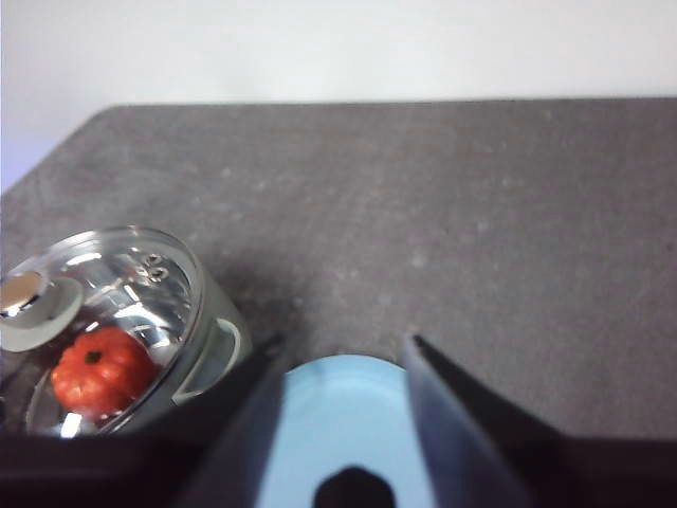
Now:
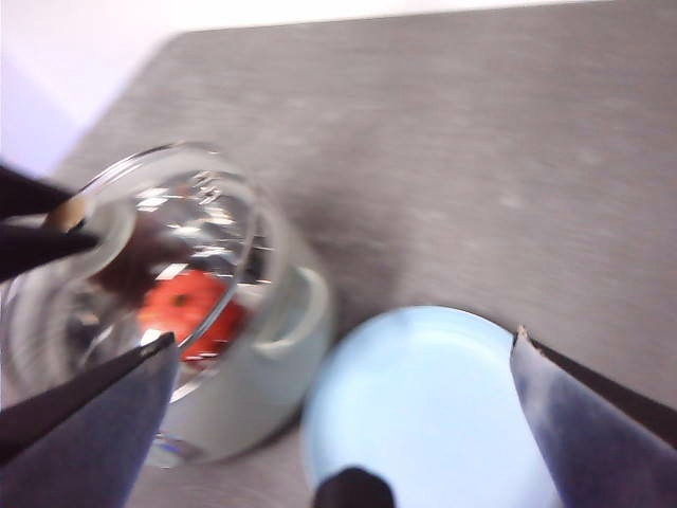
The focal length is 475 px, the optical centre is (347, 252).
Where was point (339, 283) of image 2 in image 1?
[256, 337]
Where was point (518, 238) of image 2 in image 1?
[424, 293]
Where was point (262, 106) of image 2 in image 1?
[193, 175]
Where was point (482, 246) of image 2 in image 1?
[393, 300]
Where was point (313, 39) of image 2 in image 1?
[245, 119]
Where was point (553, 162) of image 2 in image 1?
[452, 228]
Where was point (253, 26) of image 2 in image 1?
[188, 105]
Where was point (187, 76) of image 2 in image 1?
[120, 146]
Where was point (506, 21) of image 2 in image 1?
[414, 112]
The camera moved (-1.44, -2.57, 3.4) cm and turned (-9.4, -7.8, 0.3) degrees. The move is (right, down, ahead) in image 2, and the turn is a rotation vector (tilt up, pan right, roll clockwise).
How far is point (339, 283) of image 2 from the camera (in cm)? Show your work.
Same point in image 1: (256, 337)
Lens distortion: small
Corrected for the turn = (256, 337) rotated by (9.4, 7.8, -0.3) degrees = (323, 258)
Shift in y = 258 − 283 = -25 px
Pixels from centre = 258 − 252 = 6 px
Depth = (focal length × move down − pixels from centre × move ahead) ÷ shift = (475 × (-2.57) − 6 × 3.4) ÷ (-25) = (-1220.75 − 20.4) ÷ (-25) = -1241.15 ÷ (-25) = 49.6 cm
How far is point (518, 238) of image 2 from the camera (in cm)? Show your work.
Same point in image 1: (424, 293)
Lens distortion: small
Corrected for the turn = (424, 293) rotated by (9.4, 7.8, -0.3) degrees = (492, 214)
Shift in x = 492 − 518 = -26 px
Pixels from centre = 492 − 347 = 145 px
Depth = (focal length × move right − pixels from centre × move ahead) ÷ shift = (475 × (-1.44) − 145 × 3.4) ÷ (-26) = (-684 − 493) ÷ (-26) = -1177 ÷ (-26) = 45.3 cm
